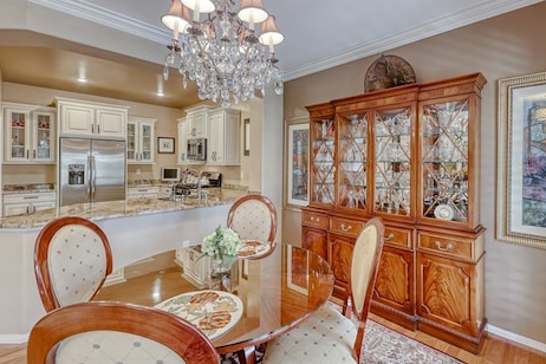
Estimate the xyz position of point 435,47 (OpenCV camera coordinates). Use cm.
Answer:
(151, -125, 247)

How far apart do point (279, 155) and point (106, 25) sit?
2.35 m

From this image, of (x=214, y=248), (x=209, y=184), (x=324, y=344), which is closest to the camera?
(x=324, y=344)

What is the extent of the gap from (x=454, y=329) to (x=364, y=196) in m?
1.33

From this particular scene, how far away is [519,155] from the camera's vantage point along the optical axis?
2006 millimetres

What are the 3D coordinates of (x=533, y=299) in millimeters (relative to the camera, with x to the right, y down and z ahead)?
(1981, 890, 2005)

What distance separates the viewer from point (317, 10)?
240 centimetres

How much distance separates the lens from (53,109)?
17.8ft

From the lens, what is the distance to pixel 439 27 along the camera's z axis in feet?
7.84

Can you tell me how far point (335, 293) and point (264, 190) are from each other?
5.35 ft

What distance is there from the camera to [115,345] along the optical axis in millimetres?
799

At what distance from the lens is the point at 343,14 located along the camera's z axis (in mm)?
2444

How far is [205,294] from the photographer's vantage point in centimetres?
155

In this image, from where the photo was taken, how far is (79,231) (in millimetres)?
1921

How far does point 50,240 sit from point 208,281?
870mm

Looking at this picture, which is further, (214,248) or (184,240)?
(184,240)

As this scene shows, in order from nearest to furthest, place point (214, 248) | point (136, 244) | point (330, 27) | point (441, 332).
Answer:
point (214, 248), point (441, 332), point (330, 27), point (136, 244)

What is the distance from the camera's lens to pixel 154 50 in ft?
9.87

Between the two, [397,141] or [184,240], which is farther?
[184,240]

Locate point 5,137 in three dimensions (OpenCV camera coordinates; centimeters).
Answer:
(-415, -72, 515)

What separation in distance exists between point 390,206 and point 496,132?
3.52ft

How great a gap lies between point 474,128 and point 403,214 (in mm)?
950

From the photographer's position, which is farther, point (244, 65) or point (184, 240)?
point (184, 240)
